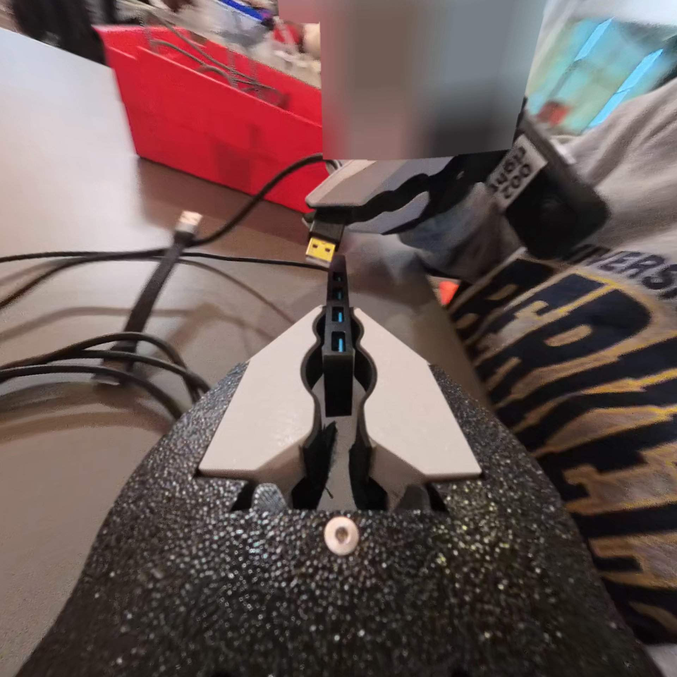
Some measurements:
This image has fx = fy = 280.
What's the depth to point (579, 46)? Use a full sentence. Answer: The photo places point (579, 46) at a depth of 420.6 cm.
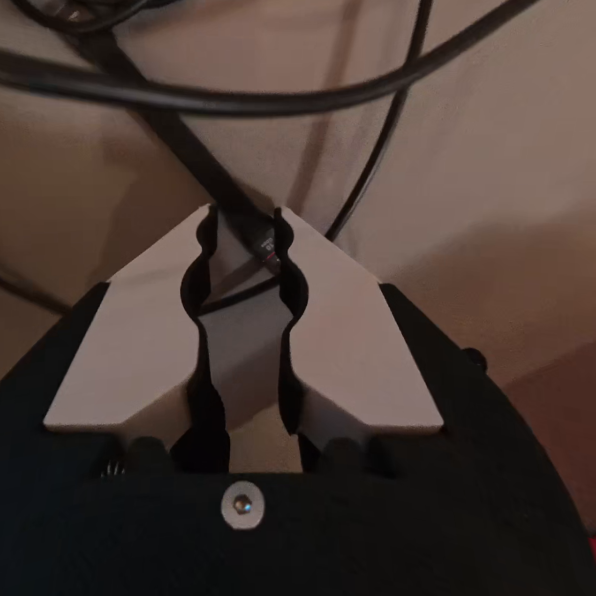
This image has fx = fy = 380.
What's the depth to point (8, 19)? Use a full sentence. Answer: The photo places point (8, 19) at a depth of 12.7 cm.
